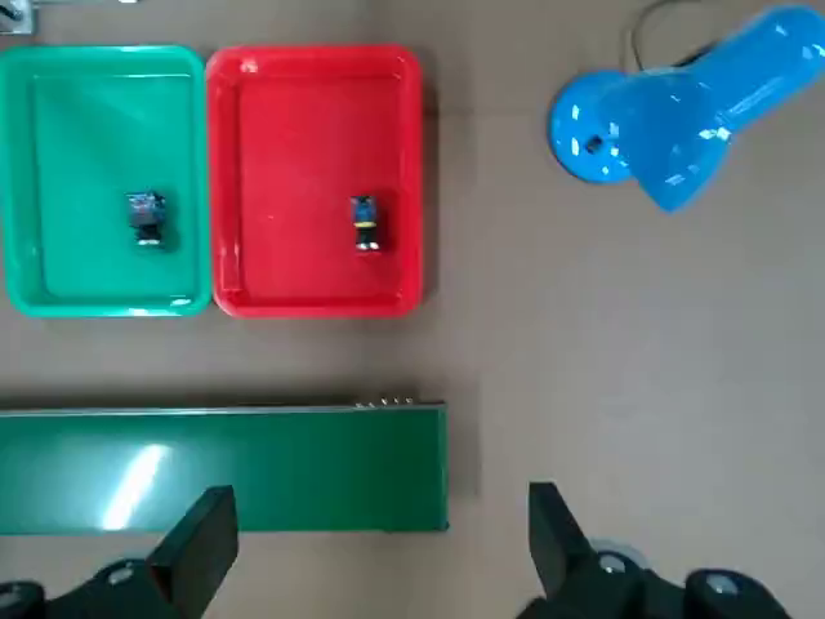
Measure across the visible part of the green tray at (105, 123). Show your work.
Real span ≈ 32.9 cm
Opposite edges: (103, 47), (106, 315)
Span in the image = √((106 - 103)² + (315 - 47)²) = 268 px
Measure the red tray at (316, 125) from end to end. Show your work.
Real span ≈ 32.8 cm
Opposite edges: (314, 47), (317, 317)
Span in the image = √((317 - 314)² + (317 - 47)²) = 270 px
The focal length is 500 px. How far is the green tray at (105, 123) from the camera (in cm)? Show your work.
Distance = focal length × real span / span in the image = 500 × 32.9 / 268 = 61.4 cm
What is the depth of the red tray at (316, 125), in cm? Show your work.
Distance = focal length × real span / span in the image = 500 × 32.8 / 270 = 60.7 cm
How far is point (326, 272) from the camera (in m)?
0.649
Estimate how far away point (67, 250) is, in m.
0.653
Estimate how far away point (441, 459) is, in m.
0.599
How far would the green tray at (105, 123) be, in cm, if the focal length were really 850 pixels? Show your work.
Distance = focal length × real span / span in the image = 850 × 32.9 / 268 = 104.3 cm
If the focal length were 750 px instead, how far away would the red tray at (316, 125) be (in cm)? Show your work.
Distance = focal length × real span / span in the image = 750 × 32.8 / 270 = 91.1 cm
